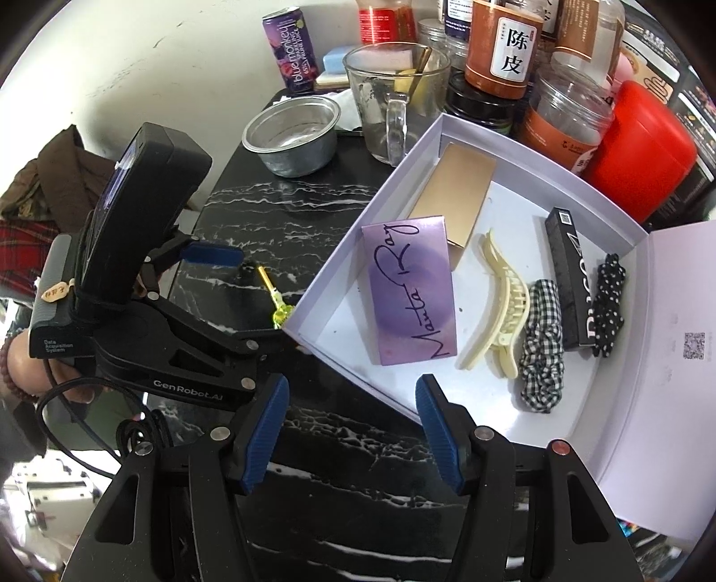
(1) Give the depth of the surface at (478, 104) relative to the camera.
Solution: 6.8in
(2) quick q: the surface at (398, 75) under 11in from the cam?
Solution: Yes
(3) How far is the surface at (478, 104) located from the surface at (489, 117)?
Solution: 0.6in
